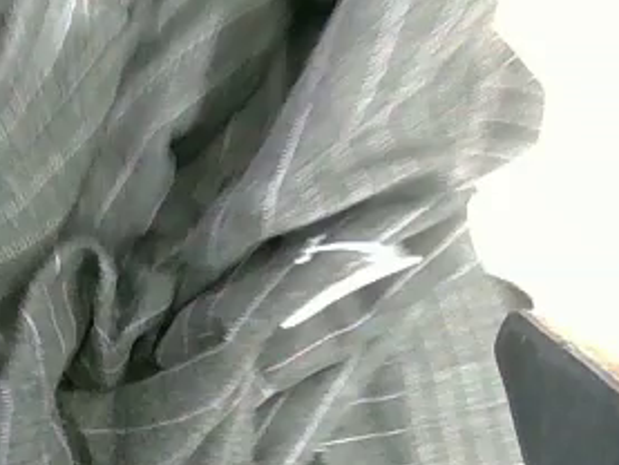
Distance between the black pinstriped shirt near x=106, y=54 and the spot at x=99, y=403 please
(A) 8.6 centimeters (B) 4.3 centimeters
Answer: (A) 8.6 centimeters
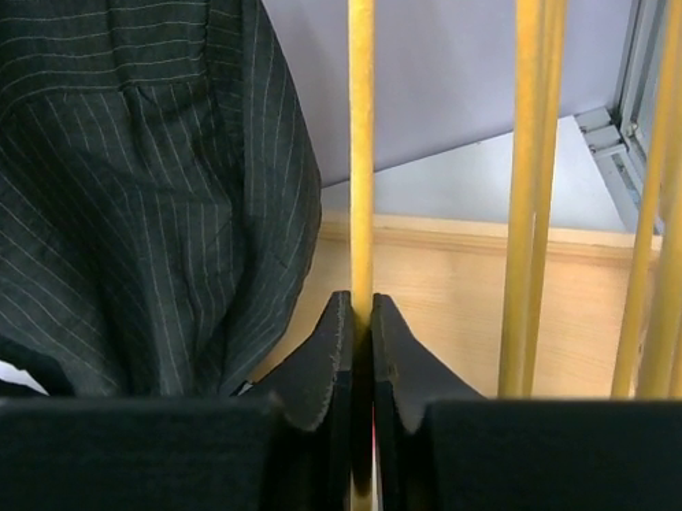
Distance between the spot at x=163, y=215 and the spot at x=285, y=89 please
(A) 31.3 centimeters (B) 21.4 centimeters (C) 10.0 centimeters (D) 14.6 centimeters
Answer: (D) 14.6 centimeters
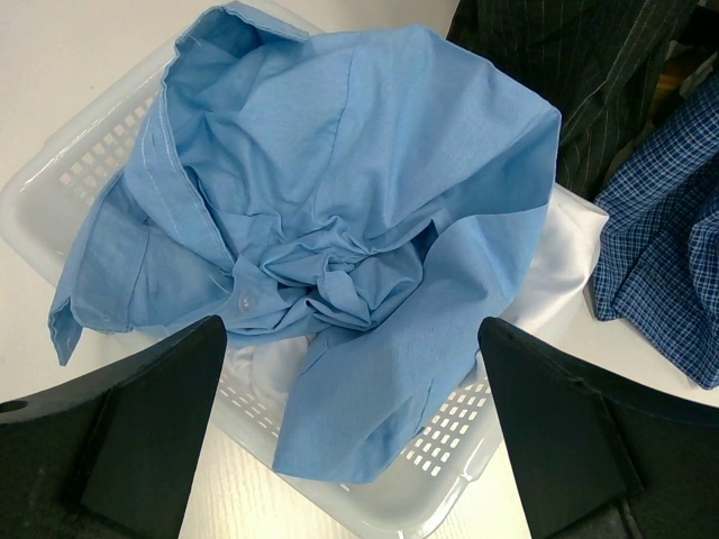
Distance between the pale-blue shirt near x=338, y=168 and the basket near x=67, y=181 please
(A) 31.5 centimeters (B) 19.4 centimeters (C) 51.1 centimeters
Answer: (B) 19.4 centimeters
